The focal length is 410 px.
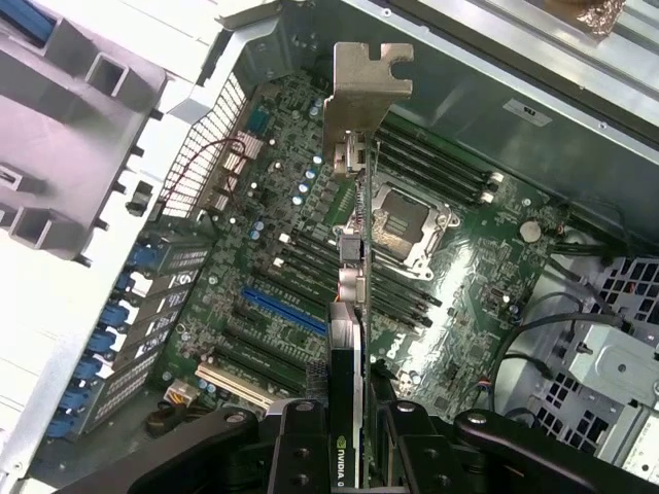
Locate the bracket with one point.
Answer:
(360,89)

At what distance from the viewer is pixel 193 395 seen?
0.360 metres

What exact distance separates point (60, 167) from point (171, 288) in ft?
0.612

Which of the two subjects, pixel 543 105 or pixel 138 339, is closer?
pixel 543 105

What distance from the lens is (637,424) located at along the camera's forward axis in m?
0.301

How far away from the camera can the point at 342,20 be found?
248mm

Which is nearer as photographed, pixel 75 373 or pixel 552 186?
pixel 75 373

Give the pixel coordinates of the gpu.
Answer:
(356, 309)

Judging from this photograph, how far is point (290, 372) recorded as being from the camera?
1.230 feet

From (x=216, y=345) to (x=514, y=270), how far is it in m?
0.286

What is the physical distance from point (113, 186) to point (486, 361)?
0.393 m

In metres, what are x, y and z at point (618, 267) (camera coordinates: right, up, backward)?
(0.272, -0.014, -0.377)

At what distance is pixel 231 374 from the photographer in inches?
14.74

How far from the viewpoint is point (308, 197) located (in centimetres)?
37.2

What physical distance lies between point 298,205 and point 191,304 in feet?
0.446

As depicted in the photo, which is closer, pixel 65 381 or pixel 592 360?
pixel 65 381

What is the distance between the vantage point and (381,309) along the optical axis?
14.73 inches

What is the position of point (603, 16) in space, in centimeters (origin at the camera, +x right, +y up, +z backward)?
(26.9, 23.0, -39.2)

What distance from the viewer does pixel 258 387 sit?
14.74 inches
